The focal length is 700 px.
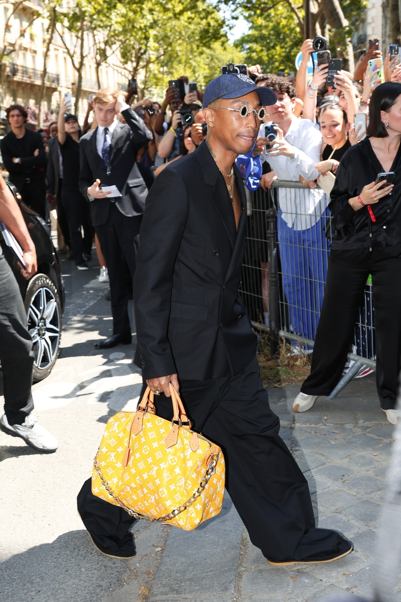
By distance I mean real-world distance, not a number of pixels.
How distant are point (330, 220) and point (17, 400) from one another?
8.56 feet

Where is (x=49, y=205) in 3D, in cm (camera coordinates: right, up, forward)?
(-280, 177, 1296)

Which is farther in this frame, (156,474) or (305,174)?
(305,174)

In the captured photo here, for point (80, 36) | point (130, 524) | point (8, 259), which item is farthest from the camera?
point (80, 36)

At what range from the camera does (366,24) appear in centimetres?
5388

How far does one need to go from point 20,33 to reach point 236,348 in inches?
1457

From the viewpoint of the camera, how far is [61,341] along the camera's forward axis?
7.43 metres

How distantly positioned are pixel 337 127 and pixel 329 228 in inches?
37.7

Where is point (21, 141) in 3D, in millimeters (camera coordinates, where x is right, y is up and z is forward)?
(-2923, 2596, 11430)

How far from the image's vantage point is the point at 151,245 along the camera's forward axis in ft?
9.25

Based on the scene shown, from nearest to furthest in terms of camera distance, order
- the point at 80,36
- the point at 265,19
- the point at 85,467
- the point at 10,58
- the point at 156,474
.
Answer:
the point at 156,474
the point at 85,467
the point at 265,19
the point at 80,36
the point at 10,58

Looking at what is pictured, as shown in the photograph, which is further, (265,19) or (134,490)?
(265,19)

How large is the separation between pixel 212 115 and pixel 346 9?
24.3 meters

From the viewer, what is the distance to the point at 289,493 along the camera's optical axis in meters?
3.10

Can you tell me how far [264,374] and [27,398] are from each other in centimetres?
216

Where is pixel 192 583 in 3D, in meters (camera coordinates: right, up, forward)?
(-0.04, -1.27, 3.14)

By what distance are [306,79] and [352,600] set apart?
19.6 ft

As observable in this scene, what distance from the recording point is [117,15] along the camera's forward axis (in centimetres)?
3381

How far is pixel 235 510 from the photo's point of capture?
150 inches

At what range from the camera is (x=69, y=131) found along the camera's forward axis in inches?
439

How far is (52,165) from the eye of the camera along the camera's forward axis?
12.0 m

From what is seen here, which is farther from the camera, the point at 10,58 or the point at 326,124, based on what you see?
the point at 10,58

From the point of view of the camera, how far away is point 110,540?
11.0 ft
